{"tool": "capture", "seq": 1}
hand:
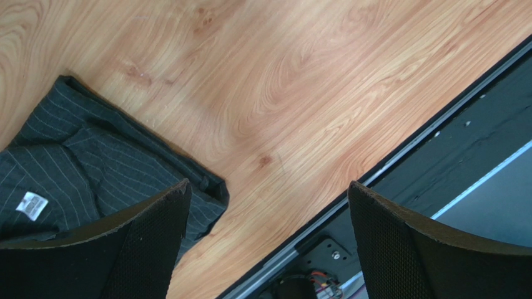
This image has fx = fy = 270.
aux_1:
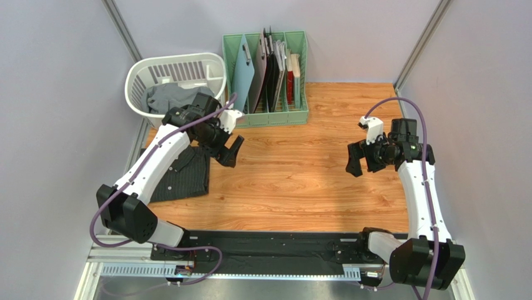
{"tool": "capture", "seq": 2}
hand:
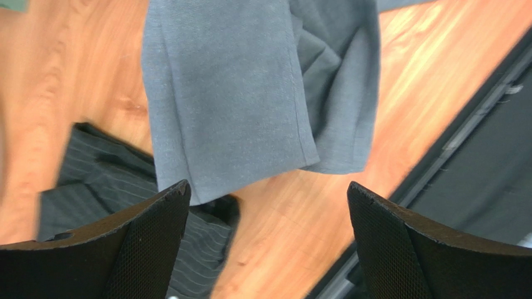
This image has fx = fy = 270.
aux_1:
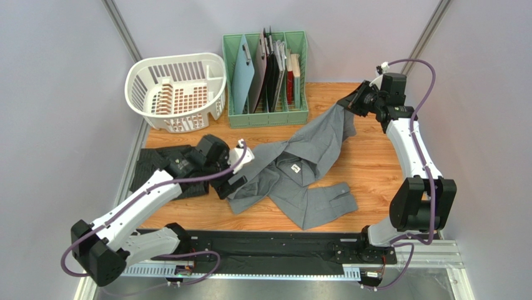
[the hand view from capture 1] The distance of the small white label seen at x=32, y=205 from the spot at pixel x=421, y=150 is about 0.470 meters.
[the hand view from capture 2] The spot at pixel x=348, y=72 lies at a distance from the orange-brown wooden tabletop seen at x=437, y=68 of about 0.082 meters.
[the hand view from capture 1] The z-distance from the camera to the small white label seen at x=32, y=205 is 0.283 meters.
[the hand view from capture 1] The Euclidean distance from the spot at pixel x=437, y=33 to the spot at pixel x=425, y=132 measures 0.122 meters.
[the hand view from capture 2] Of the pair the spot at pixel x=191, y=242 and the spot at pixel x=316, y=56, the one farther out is the spot at pixel x=191, y=242.
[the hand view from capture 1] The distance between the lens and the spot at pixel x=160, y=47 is 0.267 meters.
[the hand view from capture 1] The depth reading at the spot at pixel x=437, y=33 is 0.304 meters.
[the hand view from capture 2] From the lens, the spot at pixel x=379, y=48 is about 0.237 meters away.
